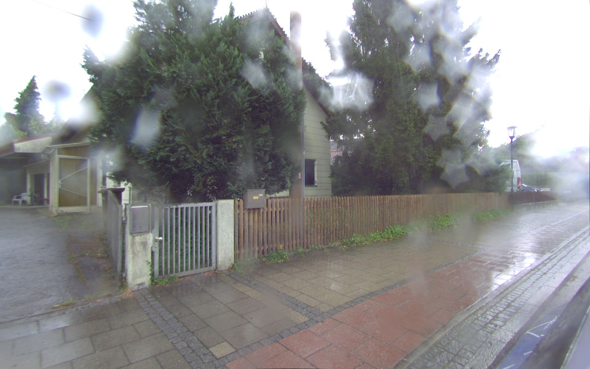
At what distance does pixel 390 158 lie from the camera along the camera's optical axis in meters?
9.27

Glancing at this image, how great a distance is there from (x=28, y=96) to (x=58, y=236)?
30.9 m

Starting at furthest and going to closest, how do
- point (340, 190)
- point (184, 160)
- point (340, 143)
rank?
point (340, 190) > point (340, 143) > point (184, 160)

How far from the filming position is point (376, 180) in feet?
47.6

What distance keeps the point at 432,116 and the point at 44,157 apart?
15206 millimetres

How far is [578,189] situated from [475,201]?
22647mm

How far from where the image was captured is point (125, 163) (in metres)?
5.74

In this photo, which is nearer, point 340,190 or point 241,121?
point 241,121

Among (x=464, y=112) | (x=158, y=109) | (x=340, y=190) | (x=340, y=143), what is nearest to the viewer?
(x=158, y=109)

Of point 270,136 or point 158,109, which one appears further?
point 270,136

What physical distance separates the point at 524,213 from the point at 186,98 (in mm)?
16329

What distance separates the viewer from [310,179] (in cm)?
1343

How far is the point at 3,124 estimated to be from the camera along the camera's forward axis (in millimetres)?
22930

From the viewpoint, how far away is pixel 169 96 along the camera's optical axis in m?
4.44

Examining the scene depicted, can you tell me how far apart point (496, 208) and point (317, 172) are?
7.99 m

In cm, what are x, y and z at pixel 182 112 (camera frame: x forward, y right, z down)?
(452, -161, -97)

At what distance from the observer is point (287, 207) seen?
5763 millimetres

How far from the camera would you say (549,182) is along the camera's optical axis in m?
27.2

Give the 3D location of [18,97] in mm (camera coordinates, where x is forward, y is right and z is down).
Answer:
(28213, -25187, -7453)

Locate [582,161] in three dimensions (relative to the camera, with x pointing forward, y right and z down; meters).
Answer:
(37.24, 35.57, -2.30)

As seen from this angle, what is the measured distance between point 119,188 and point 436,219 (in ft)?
29.7

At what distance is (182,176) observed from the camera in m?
5.38
